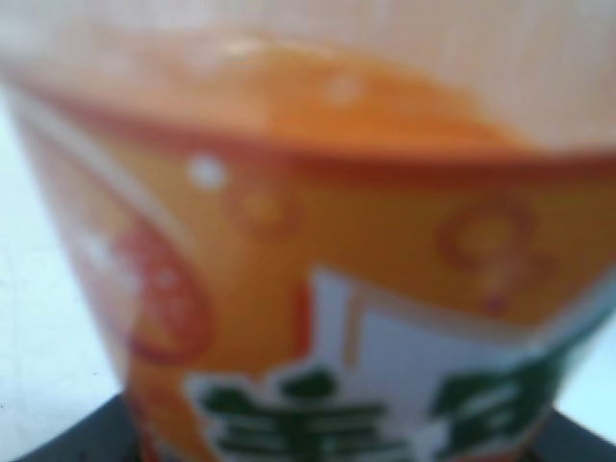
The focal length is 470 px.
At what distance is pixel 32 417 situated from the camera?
0.536 feet

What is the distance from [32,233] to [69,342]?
70mm

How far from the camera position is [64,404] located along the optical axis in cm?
16.8

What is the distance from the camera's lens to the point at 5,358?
0.587ft

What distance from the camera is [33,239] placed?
0.740 ft

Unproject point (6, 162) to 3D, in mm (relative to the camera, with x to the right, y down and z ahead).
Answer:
(-167, -29, 265)

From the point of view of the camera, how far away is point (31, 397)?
6.63 inches

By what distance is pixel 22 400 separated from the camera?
167 mm

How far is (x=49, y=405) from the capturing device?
0.167 metres

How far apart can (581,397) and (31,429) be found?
7.85 inches

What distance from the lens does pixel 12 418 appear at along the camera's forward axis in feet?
0.534

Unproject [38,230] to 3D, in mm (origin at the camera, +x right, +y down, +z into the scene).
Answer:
(-130, 7, 230)

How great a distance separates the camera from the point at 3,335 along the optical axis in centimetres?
18.6

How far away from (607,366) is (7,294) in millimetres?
250

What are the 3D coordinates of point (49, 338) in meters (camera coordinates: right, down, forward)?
(-0.101, 0.048, 0.187)
